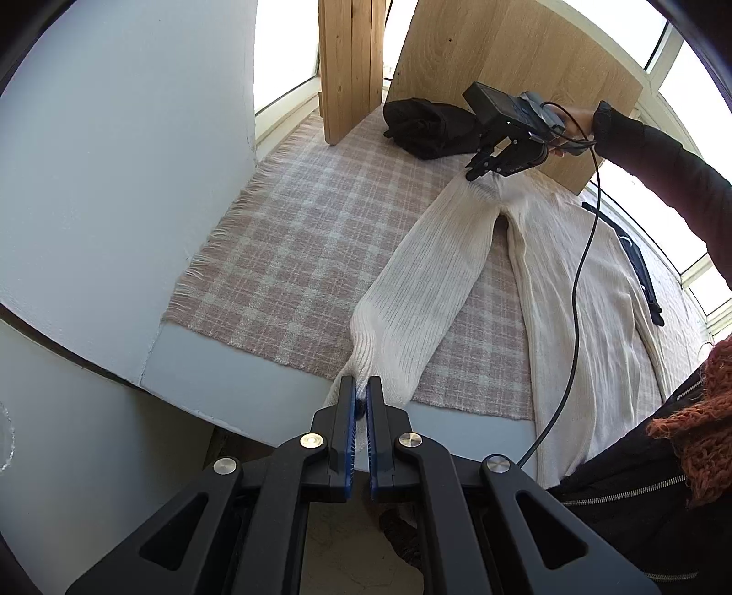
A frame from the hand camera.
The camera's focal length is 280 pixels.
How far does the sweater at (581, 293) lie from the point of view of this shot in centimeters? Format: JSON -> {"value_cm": 34.4}
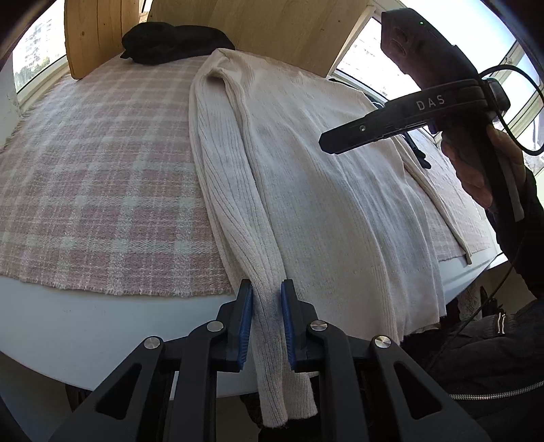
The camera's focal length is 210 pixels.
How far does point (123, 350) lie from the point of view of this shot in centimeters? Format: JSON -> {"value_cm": 9.1}
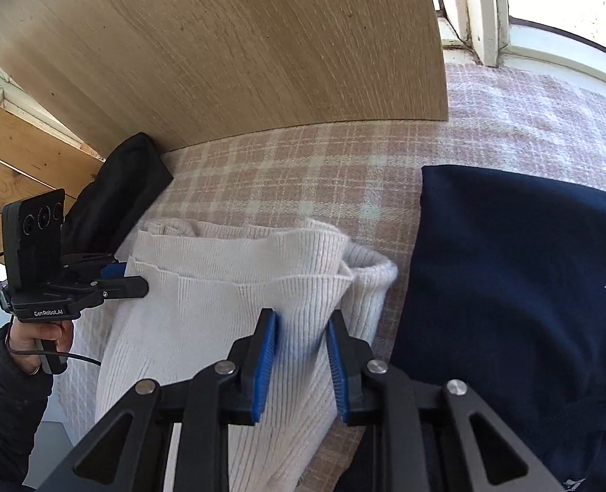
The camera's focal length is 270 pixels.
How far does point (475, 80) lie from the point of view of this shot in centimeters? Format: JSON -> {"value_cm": 15.9}
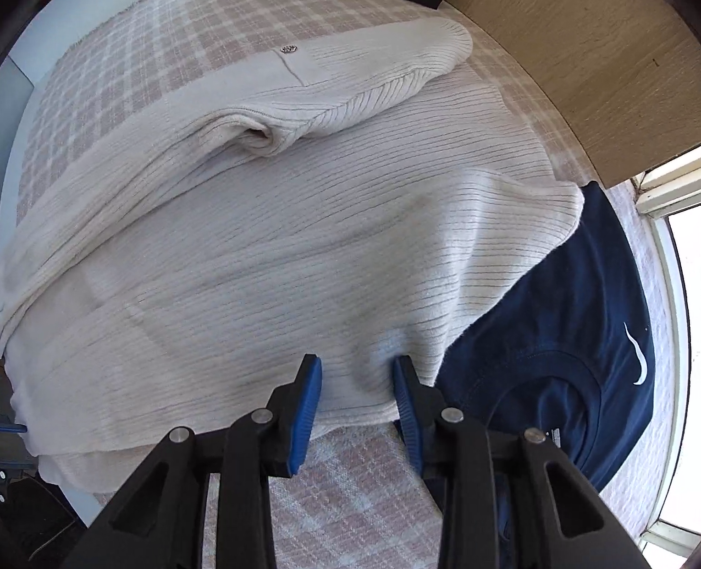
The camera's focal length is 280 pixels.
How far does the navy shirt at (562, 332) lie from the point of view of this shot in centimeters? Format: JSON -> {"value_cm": 16.2}
